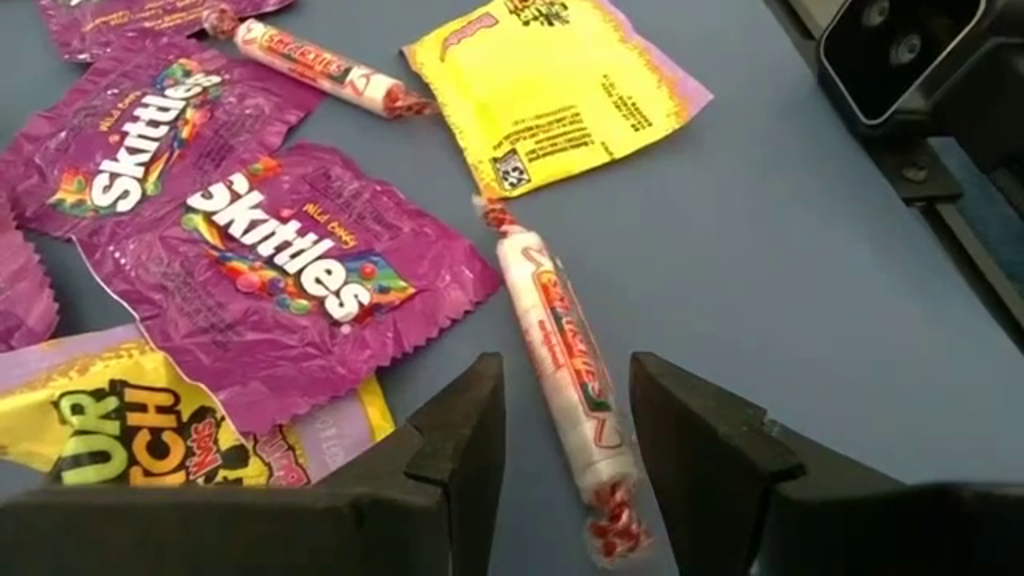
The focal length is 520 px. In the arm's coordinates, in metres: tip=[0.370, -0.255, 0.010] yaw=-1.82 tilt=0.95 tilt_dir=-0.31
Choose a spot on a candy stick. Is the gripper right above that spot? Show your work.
Candy stick: at (564, 352)
Going straight down, the gripper lands at: (562, 386)
Offset right in the picture ≈ 0.001 m
Offset up in the picture ≈ 0.008 m
Picture right, in the arm's axes = (cos(yaw), sin(yaw)) = (cos(-1.82), sin(-1.82)) = (-0.247, -0.969)
Picture up, in the arm's axes = (-sin(yaw), cos(yaw)) = (0.969, -0.247)
Move = offset right × picture right + offset up × picture up = 0.001 × (-0.247, -0.969) + 0.008 × (0.969, -0.247) = (0.008, -0.003) m
New position = tip + move = (0.370, -0.255) + (0.008, -0.003) = (0.378, -0.258) m
Distance to move = √(0.008² + (-0.003)²) = 0.009 m
Lined up (within 0.02 m)? 0.009 < 0.02, so yes
